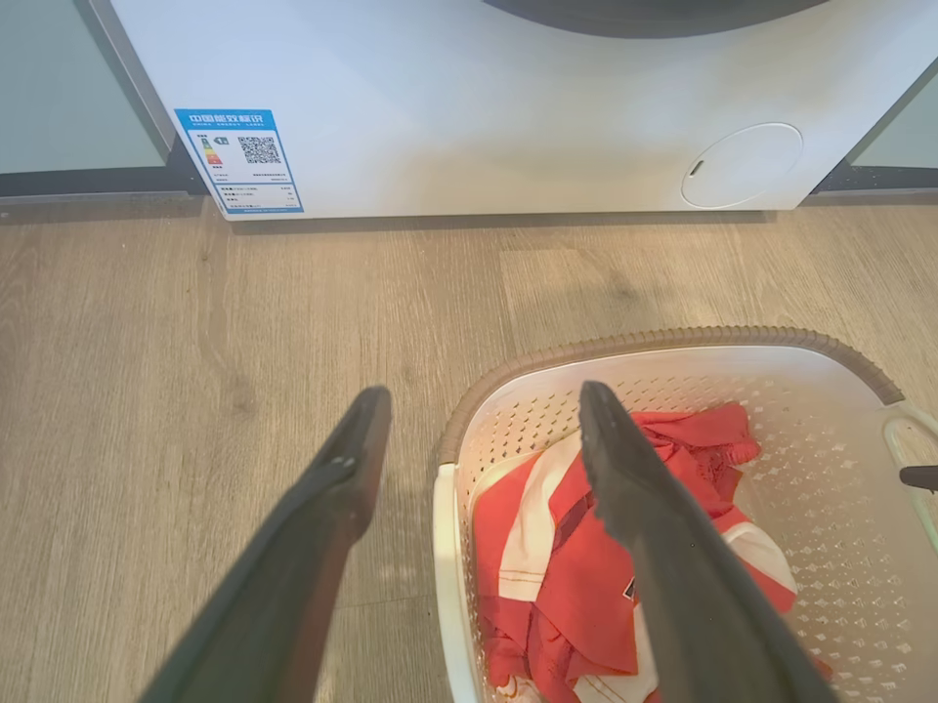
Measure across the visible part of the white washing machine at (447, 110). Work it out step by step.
Physical size: about 60.1 cm
Edge pixels: (150, 110), (889, 110)
Apparent size = 889 - 150 = 739 px
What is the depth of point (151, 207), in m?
0.465
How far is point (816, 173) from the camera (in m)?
0.476
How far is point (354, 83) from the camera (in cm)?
32.4
